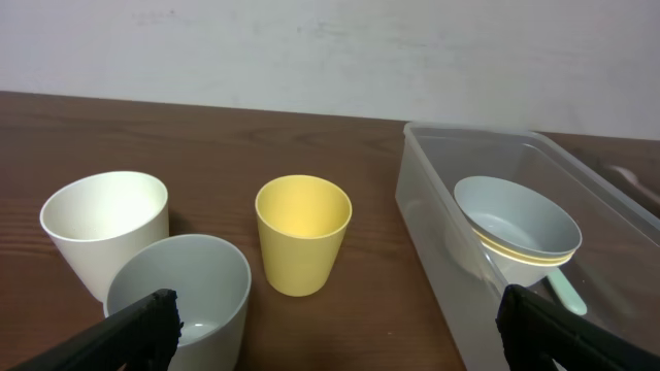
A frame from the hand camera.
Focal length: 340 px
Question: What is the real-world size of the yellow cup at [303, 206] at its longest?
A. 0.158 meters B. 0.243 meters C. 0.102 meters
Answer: C

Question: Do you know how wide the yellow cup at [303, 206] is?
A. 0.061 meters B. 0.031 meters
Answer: A

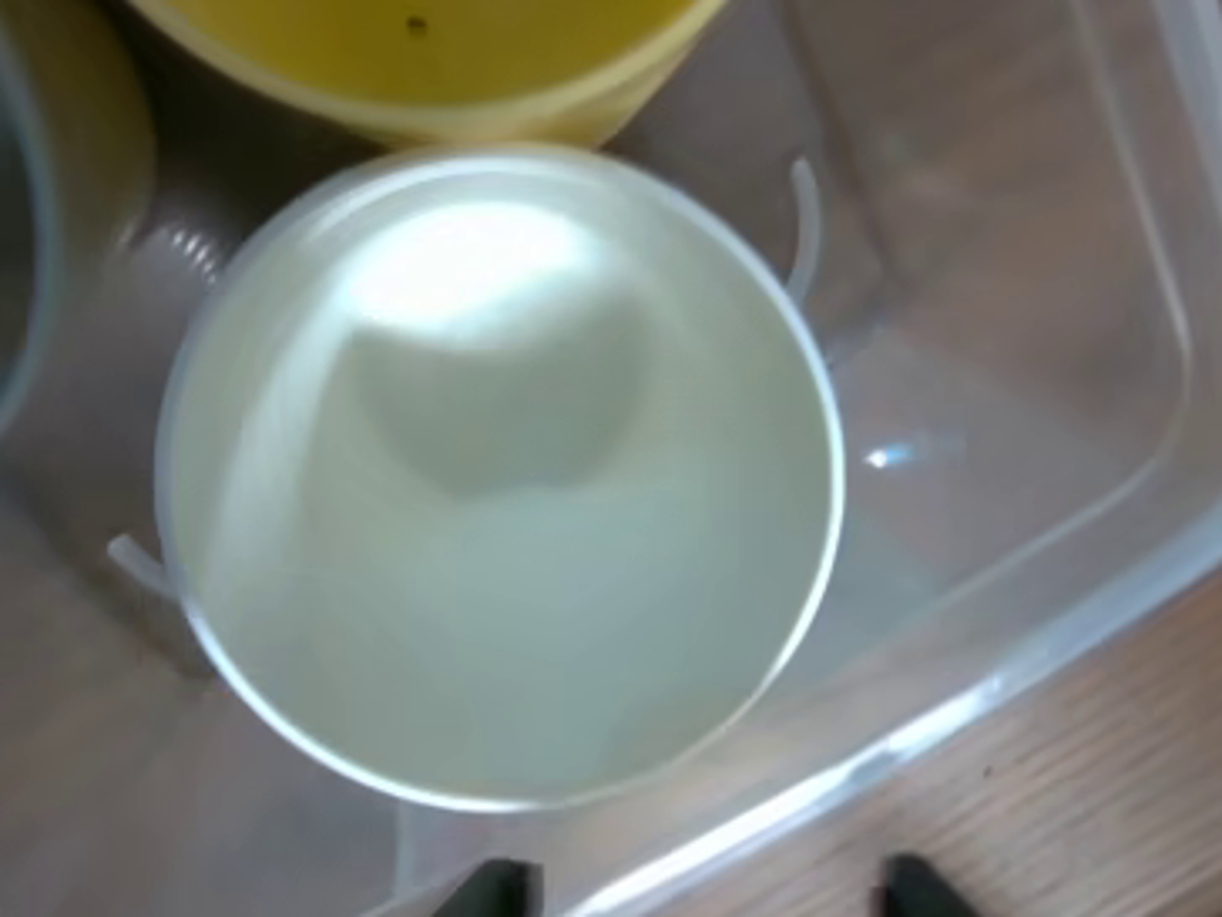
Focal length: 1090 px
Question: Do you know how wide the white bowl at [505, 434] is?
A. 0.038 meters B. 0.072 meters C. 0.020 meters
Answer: B

